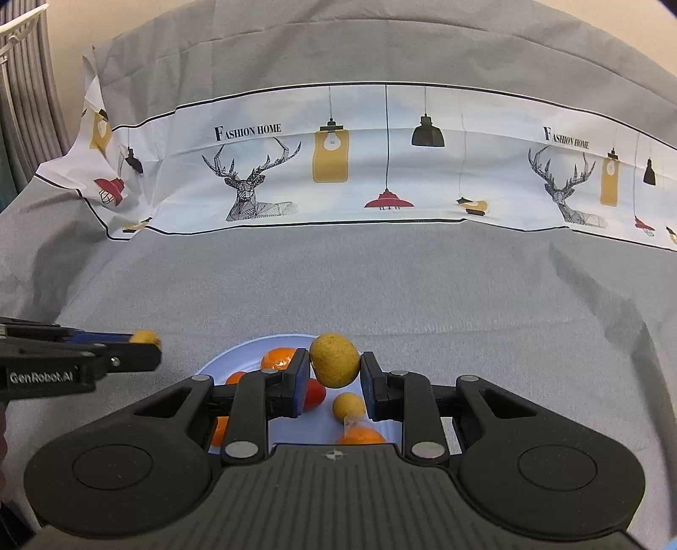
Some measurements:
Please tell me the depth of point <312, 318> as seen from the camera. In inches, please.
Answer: About 13.7 inches.
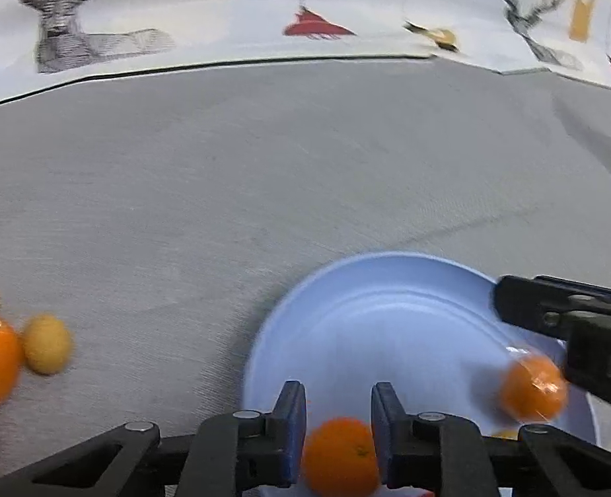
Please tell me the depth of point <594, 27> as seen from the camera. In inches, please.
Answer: About 27.9 inches.
